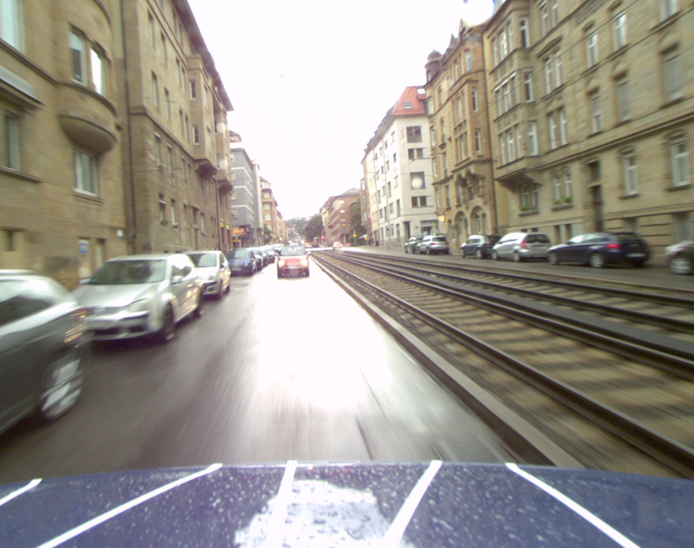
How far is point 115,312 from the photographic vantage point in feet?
19.8

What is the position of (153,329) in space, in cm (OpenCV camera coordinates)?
(-303, 85, 631)

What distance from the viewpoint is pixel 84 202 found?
1271 cm

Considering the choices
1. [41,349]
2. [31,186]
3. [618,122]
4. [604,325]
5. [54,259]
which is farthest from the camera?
[618,122]

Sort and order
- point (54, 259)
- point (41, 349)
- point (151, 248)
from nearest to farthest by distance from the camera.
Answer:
point (41, 349), point (54, 259), point (151, 248)

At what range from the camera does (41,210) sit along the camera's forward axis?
10440 millimetres

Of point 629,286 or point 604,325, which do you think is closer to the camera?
point 604,325

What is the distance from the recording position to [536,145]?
29108 mm

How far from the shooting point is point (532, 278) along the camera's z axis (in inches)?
583

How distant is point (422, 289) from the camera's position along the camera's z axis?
13.8 meters

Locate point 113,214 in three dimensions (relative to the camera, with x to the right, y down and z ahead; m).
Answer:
(-8.85, -2.22, 14.90)

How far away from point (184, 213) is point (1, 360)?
23.3m

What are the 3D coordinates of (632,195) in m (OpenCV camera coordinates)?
(13.68, -3.91, 22.74)

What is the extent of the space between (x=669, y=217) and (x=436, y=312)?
15.9m

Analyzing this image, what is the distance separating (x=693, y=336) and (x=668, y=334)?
1.35 ft

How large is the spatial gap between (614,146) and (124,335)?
2457 centimetres

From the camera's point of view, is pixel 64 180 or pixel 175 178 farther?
pixel 175 178

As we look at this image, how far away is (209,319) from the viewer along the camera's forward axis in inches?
387

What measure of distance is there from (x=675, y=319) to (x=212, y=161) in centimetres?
2821

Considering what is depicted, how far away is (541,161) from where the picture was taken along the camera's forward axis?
28903mm

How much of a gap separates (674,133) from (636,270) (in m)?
6.69

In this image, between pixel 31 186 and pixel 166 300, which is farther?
pixel 31 186

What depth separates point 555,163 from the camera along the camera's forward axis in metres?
27.3
